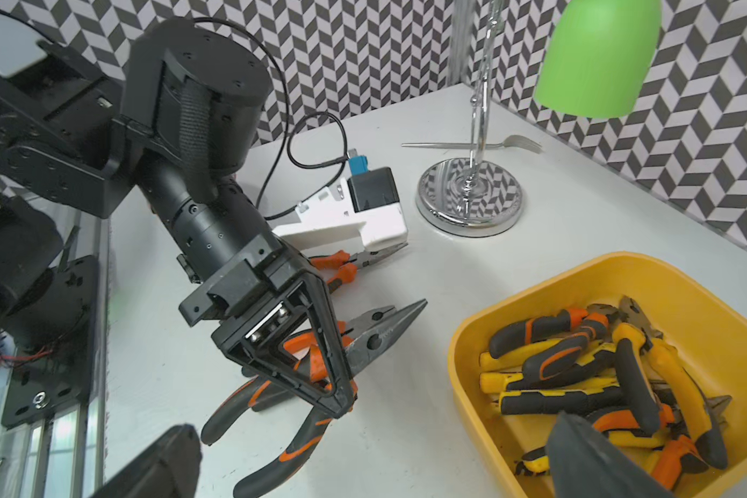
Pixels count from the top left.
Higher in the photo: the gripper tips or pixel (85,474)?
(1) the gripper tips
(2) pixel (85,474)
(1) the gripper tips
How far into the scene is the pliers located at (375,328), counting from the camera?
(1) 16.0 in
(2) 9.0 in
(2) 9.0 in
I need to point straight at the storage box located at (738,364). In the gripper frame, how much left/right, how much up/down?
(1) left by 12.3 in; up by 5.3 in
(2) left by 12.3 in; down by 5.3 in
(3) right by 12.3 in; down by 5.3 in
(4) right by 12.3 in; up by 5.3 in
(3) right by 12.3 in; down by 5.3 in
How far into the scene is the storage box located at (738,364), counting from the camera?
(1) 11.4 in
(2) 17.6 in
(1) 11.4 in
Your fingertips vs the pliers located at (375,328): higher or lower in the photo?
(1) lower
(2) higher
(1) lower
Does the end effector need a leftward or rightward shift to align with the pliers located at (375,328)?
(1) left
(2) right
(2) right
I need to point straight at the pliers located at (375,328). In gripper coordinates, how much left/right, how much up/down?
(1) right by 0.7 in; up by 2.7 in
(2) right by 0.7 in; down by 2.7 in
(2) right by 0.7 in; down by 2.7 in
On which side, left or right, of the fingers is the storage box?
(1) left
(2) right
(2) right
